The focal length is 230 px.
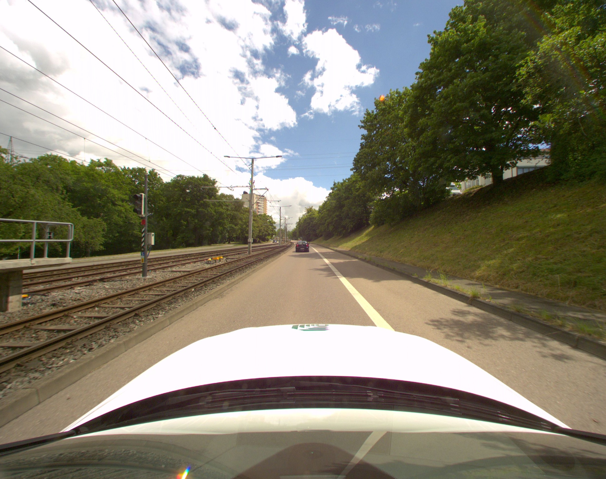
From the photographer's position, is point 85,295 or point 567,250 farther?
point 85,295

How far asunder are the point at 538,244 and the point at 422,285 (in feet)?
11.6

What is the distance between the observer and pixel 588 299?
434cm

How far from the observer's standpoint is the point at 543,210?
29.5 ft

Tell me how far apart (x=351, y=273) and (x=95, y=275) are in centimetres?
1119

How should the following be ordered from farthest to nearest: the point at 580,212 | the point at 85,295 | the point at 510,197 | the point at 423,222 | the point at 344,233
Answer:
1. the point at 344,233
2. the point at 423,222
3. the point at 510,197
4. the point at 580,212
5. the point at 85,295

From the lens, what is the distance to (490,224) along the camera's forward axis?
10601mm

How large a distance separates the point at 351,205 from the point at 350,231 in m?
11.4

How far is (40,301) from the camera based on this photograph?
5.85 metres

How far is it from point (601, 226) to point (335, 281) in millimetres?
7252

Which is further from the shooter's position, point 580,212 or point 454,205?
point 454,205

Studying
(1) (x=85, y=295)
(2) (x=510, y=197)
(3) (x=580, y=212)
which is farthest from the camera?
(2) (x=510, y=197)

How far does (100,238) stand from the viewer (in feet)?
85.0

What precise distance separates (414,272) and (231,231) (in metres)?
72.7

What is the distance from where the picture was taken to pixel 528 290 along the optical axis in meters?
5.48

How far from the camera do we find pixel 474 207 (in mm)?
14799

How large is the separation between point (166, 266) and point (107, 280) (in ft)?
11.7

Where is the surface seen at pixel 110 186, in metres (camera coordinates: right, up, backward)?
(-35.22, 9.23, -40.70)

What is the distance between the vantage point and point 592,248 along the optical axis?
5380mm

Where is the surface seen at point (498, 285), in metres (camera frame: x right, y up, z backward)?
(5.28, -1.28, -6.27)

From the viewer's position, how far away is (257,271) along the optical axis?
36.2 ft

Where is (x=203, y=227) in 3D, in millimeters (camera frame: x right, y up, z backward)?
(-23927, 2399, -52476)

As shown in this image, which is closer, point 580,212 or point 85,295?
point 85,295
